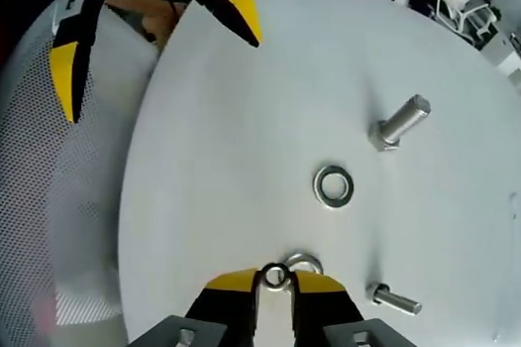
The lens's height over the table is 0.16 m.
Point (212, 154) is 0.00 m above the table.
